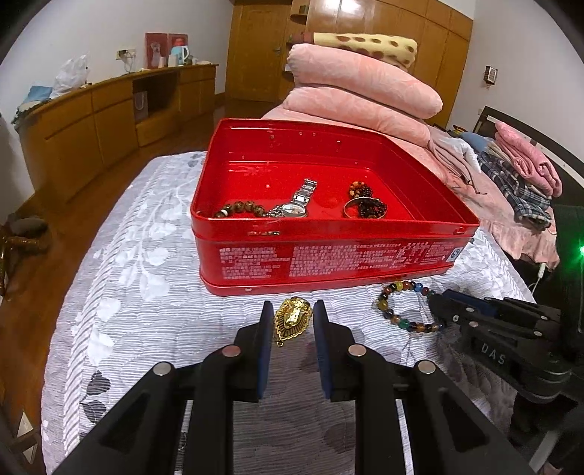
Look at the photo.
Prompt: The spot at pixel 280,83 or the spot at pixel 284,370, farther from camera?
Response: The spot at pixel 280,83.

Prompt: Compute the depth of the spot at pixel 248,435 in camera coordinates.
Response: About 8.9 cm.

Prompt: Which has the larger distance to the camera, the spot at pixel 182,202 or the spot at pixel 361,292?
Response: The spot at pixel 182,202.

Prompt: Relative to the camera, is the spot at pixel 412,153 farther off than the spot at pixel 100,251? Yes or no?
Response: Yes.

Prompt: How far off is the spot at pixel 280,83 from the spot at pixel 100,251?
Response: About 375.4 cm.

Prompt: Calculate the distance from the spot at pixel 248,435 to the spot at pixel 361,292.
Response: About 13.5 cm.

